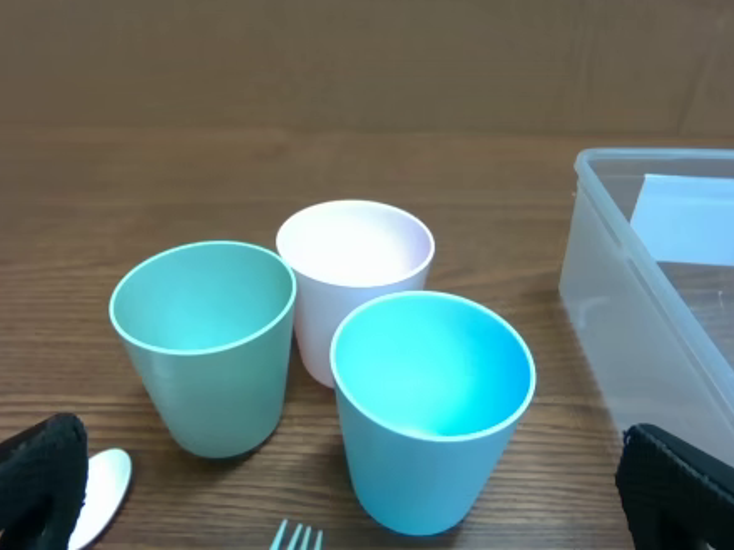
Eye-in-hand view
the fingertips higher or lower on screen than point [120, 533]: Higher
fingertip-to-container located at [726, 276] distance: 14.6 in
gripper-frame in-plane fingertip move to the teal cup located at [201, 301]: 3.1 in left and 2.8 in down
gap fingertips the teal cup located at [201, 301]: 7.8 in
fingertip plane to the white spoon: 4.3 in
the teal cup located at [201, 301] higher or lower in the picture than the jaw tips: Higher
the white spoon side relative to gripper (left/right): Left
